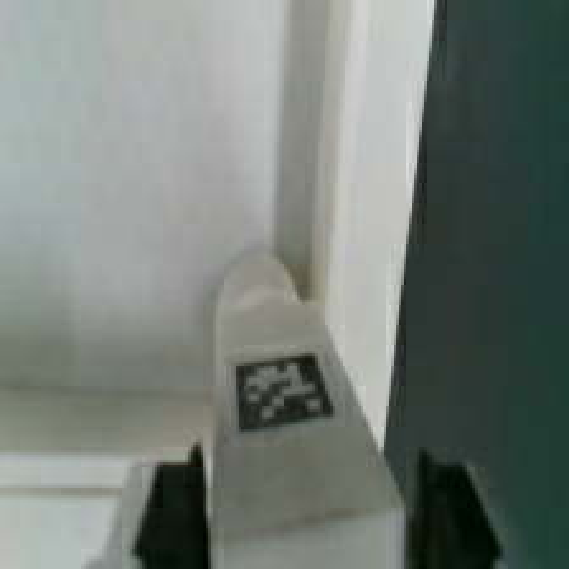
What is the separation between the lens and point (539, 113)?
6.81 inches

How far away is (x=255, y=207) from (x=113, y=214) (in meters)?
0.05

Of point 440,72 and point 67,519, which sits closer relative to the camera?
point 67,519

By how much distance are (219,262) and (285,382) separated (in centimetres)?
6.8

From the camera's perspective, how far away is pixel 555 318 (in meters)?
0.19

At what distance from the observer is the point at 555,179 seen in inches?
7.10

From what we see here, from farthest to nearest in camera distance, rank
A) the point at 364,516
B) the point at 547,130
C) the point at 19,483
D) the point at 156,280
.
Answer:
1. the point at 547,130
2. the point at 156,280
3. the point at 19,483
4. the point at 364,516

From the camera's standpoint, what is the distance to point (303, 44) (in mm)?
147

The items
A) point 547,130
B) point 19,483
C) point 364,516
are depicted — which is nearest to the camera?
point 364,516

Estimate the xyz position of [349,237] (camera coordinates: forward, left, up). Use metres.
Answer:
(0.135, -0.020, 0.008)

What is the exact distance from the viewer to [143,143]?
0.468ft

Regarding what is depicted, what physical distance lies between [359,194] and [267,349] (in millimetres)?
49

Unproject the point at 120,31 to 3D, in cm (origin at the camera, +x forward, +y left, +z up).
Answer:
(13.5, 5.6, 4.7)

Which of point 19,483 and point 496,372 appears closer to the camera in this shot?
point 19,483

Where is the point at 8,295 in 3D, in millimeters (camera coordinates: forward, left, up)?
(143, 99, -3)

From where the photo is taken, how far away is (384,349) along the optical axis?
0.476 feet

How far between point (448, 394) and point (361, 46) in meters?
0.11

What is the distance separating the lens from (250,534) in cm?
6.6

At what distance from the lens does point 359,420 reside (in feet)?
0.28

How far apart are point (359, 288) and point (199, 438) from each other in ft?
0.21

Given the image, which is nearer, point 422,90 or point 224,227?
point 422,90

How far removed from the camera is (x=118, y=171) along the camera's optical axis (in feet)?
0.47

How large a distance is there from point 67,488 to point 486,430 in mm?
181
